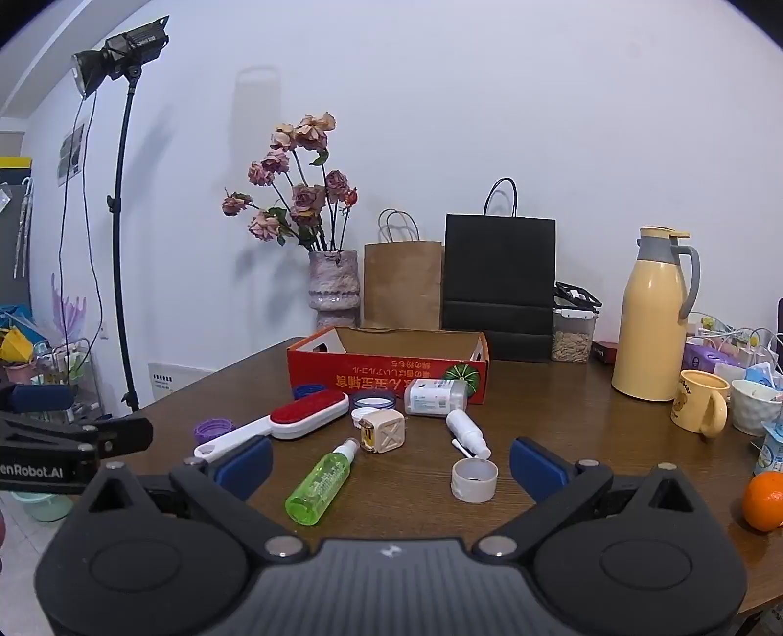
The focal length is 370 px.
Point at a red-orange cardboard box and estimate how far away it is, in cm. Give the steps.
Pixel: (343, 358)
Edges: (287, 355), (487, 368)
Span in pixels = sqrt((487 - 287)**2 + (368 - 355)**2) = 200 px
Physical span ~ 32.4 cm
Distance from the camera = focal length * physical span / span in pixels = 370 * 32.4 / 200 = 59.9 cm
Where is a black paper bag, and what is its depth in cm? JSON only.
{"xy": [498, 261], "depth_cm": 76.3}
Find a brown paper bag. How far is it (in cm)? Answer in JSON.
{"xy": [403, 272], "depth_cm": 87.1}
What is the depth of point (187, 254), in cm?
110.1
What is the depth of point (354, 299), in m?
0.90
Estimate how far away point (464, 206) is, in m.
0.85
